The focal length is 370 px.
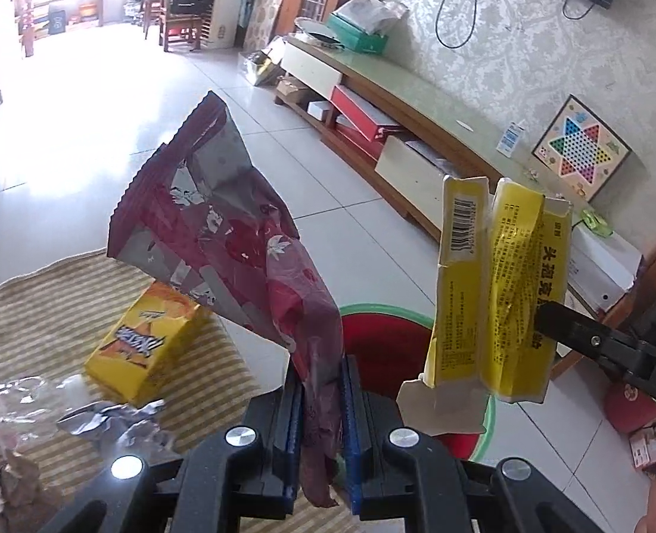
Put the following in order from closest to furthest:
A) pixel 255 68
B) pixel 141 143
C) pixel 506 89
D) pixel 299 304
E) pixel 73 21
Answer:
pixel 299 304, pixel 506 89, pixel 141 143, pixel 255 68, pixel 73 21

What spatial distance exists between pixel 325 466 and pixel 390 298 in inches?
38.31

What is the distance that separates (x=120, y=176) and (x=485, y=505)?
54.56 inches

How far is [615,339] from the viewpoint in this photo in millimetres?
127

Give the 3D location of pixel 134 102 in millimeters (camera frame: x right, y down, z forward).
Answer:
(-989, -852, 1563)

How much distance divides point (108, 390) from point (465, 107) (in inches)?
59.89

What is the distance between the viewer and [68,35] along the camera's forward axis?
2.482 m

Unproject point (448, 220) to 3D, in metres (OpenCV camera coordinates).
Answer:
(0.063, -0.025, 0.184)

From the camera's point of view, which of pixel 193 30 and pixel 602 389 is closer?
pixel 602 389

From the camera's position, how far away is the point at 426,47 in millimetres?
1431

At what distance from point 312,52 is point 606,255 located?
1401 millimetres

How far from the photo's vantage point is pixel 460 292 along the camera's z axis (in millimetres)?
185

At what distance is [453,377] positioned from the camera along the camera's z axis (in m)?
0.187

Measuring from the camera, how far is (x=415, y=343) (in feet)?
1.545

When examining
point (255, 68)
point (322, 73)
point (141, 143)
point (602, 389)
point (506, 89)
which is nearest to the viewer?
point (602, 389)

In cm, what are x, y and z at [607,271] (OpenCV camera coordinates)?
(80.0, 0.6, 82.7)

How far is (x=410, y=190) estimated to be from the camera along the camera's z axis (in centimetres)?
126.0

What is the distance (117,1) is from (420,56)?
366.3cm

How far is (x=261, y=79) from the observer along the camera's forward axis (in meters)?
1.967

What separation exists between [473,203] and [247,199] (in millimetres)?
122

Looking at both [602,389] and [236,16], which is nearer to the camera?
[602,389]

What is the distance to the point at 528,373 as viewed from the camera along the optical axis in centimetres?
16.8

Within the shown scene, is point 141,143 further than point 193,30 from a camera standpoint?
No
